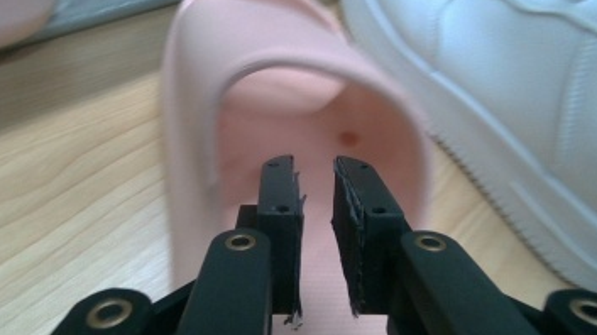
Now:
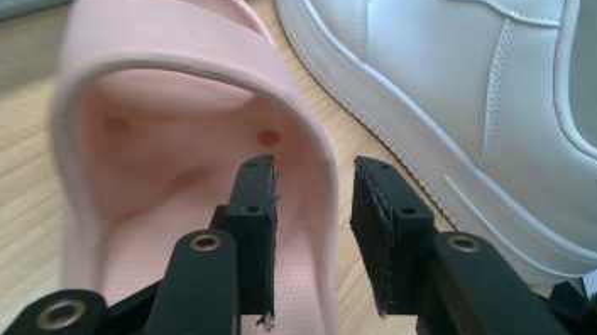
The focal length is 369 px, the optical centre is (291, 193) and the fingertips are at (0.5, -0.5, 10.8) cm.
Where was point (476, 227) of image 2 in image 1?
[543, 234]
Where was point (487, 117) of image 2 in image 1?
[563, 127]
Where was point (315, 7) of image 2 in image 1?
[385, 17]
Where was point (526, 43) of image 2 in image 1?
out of view
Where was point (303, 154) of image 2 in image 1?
[388, 154]
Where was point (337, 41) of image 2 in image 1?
[406, 51]
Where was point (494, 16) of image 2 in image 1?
[574, 29]
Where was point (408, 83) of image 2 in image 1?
[478, 93]
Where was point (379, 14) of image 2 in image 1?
[452, 26]
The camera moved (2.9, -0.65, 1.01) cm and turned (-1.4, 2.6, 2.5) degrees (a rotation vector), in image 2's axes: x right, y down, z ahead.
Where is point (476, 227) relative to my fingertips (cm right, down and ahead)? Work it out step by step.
Same point in image 1: (543, 234)
Lens distortion: small
Without the rotation = (543, 234) rotated by (1.4, -2.6, -2.5) degrees = (520, 214)
Disparity in x = 520 - 476 = 44 px
Pixels from centre = 520 - 291 = 229 px
Depth = (focal length × move right - pixels from centre × move ahead) / disparity = (369 × 2.9 - 229 × 1.01) / 44 = (1070.1 - 231.29) / 44 = 838.81 / 44 = 19.1 cm
Right of the camera = (x - centre x) × depth / focal length = (476 - 291) × 19.1 / 369 = 9.6 cm
Down from the camera = (y - centre y) × depth / focal length = (227 - 193) × 19.1 / 369 = 1.8 cm
From the fingertips = (right, down, depth) - fingertips = (9.6, 1.8, 19.1) - (0.5, -0.5, 10.8) = (9.1, 2.3, 8.3) cm
Would closing now pinch that exact spot? no
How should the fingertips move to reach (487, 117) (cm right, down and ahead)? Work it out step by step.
Same point in image 1: (563, 127)
Lens distortion: small
Without the rotation = (563, 127) rotated by (1.4, -2.6, -2.5) degrees = (536, 109)
Disparity in x = 536 - 487 = 49 px
Pixels from centre = 536 - 291 = 245 px
Depth = (focal length × move right - pixels from centre × move ahead) / disparity = (369 × 2.9 - 245 × 1.01) / 49 = (1070.1 - 247.45) / 49 = 822.65 / 49 = 16.8 cm
Right of the camera ≈ 9.1 cm
Down from the camera ≈ -3.5 cm
From the fingertips = (right, down, depth) - fingertips = (9.1, -3.5, 16.8) - (0.5, -0.5, 10.8) = (8.6, -3.0, 6.0) cm
Would closing now pinch that exact spot? no
